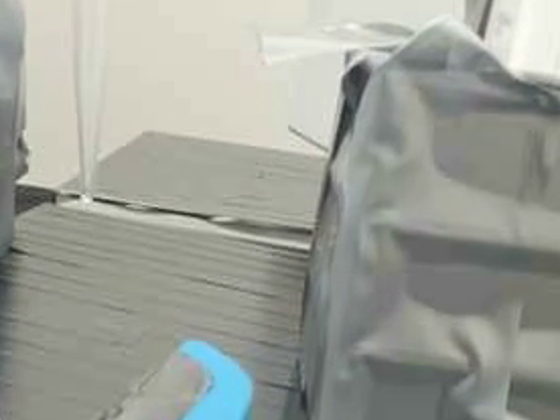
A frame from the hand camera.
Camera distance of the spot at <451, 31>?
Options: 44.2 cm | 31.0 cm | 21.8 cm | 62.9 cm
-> 21.8 cm
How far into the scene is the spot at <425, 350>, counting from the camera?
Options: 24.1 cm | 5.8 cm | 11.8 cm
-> 24.1 cm
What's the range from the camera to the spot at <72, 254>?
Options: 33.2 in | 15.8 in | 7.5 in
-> 15.8 in
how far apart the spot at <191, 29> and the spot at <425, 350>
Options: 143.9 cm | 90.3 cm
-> 90.3 cm
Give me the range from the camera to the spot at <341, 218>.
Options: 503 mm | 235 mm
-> 235 mm
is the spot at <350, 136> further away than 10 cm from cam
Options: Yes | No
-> Yes
